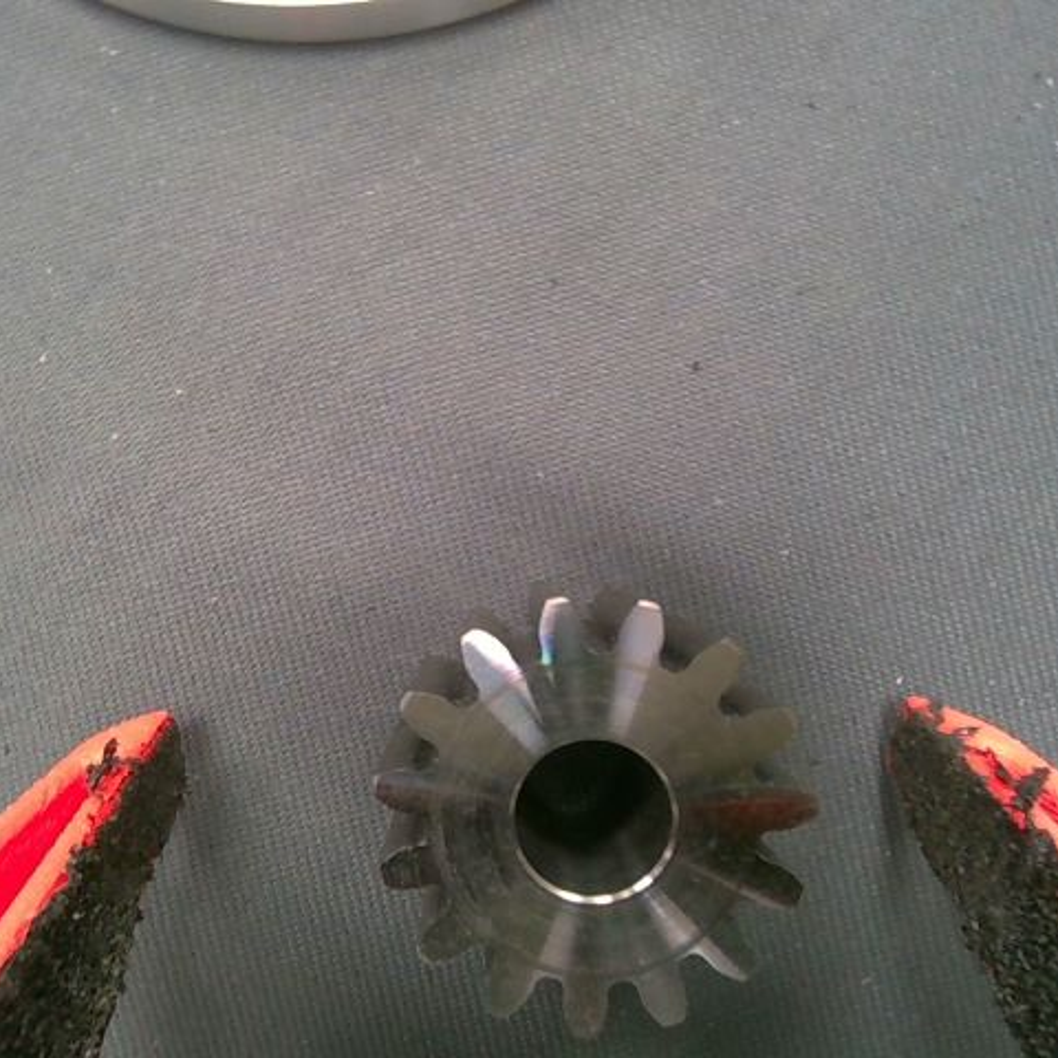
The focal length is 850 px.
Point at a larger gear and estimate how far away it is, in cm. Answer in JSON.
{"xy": [660, 799], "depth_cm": 8.2}
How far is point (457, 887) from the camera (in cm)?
7.9
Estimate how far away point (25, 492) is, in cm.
10.5
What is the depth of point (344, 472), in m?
0.104
